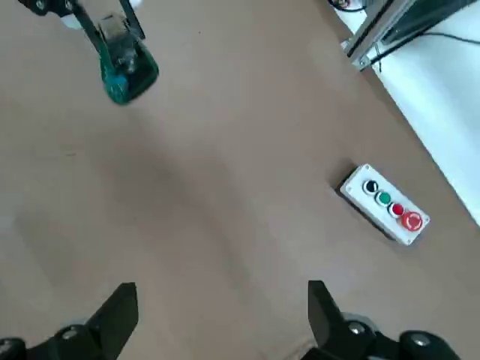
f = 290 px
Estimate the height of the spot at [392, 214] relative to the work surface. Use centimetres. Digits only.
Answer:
7.3
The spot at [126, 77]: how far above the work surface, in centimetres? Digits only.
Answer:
29.9
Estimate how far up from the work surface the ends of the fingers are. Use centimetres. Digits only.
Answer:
47.7
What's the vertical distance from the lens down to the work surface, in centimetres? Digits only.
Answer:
63.7
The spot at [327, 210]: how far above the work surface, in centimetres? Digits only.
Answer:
0.0
